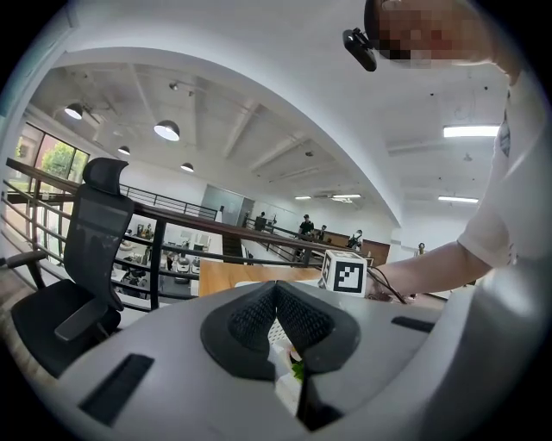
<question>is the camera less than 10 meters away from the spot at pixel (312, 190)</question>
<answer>Yes</answer>
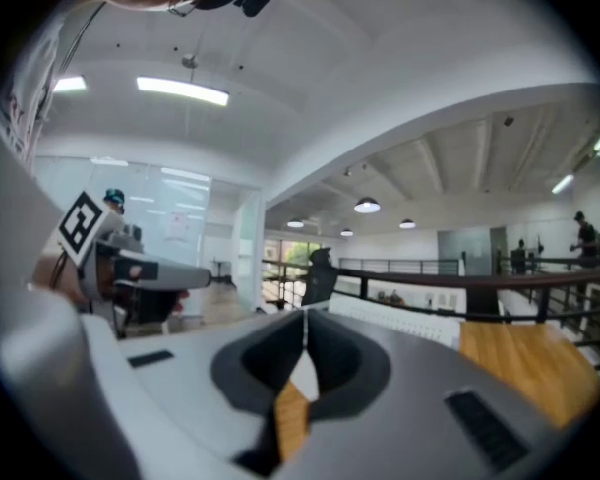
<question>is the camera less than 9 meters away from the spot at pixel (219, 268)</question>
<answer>Yes</answer>
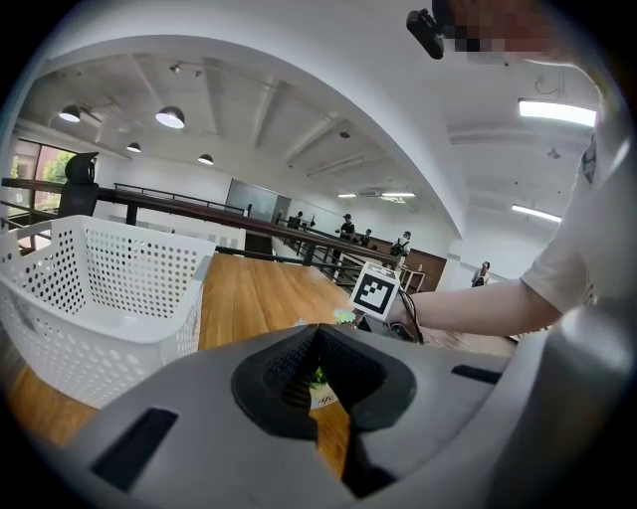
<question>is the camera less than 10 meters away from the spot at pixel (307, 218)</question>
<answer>Yes</answer>
